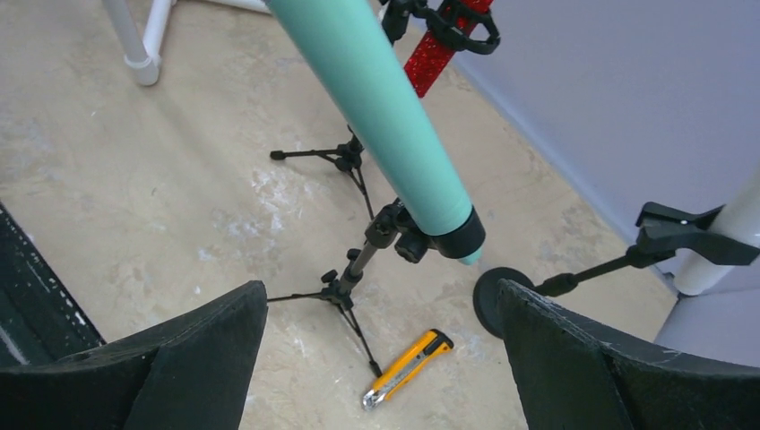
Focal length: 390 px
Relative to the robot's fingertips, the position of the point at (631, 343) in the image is lower.
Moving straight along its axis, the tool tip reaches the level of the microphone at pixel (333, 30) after 2.5 in.
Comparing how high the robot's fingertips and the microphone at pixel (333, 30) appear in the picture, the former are lower.
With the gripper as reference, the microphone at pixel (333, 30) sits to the left.
